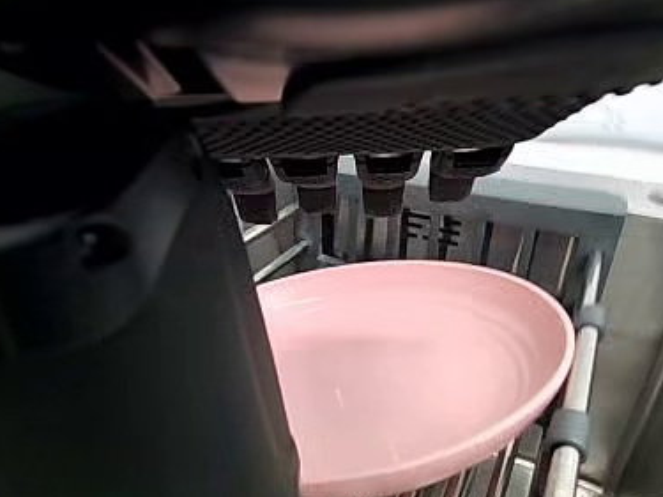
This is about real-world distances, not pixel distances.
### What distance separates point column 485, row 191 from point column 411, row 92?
290 millimeters

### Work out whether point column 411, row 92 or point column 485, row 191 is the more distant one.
Point column 485, row 191

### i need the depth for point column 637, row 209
310 millimeters

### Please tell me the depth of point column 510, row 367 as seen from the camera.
228 millimeters

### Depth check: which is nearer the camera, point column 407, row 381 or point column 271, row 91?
Point column 271, row 91

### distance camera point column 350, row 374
255 millimeters

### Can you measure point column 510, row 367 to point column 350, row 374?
74 millimeters

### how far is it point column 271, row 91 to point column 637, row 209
313 millimeters

